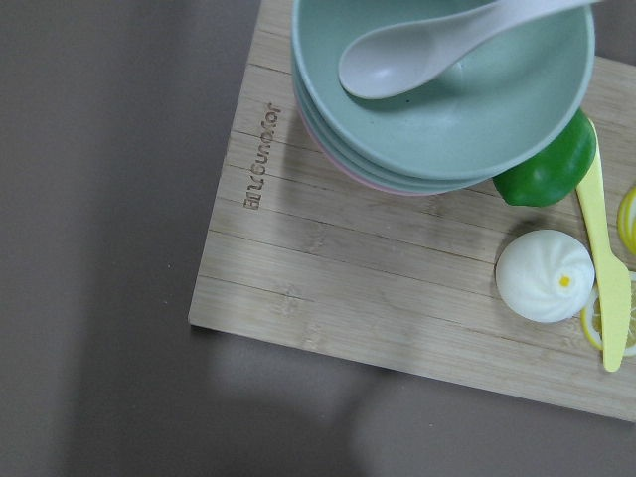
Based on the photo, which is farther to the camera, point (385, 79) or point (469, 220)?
point (469, 220)

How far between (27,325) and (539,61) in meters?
0.359

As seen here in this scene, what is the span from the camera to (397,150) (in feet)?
0.782

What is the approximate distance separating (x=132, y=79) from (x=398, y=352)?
26.1 cm

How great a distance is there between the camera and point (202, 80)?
31.7 centimetres

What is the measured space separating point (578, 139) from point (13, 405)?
40.7 centimetres

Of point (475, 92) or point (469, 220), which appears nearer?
point (475, 92)

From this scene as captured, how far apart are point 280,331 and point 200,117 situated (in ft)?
0.514

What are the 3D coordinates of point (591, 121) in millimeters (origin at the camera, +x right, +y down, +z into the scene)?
(187, -79, 314)

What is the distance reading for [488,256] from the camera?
0.313m

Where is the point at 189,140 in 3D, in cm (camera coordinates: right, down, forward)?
(-9.0, -6.7, 31.8)

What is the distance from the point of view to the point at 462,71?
249mm

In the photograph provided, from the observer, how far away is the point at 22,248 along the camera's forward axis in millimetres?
316

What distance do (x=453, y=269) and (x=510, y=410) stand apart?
11.7cm

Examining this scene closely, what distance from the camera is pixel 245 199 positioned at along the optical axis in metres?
0.305

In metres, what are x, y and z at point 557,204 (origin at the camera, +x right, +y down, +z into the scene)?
(0.163, -0.022, 0.314)

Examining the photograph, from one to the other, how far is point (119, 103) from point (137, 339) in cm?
16.4

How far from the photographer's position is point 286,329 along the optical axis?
0.309 m

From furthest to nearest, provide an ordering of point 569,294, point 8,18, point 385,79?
point 8,18 → point 569,294 → point 385,79

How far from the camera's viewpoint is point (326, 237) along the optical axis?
0.308 meters

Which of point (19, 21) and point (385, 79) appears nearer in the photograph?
point (385, 79)

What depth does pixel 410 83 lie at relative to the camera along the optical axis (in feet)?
0.775

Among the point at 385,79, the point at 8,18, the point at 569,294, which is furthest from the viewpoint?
the point at 8,18
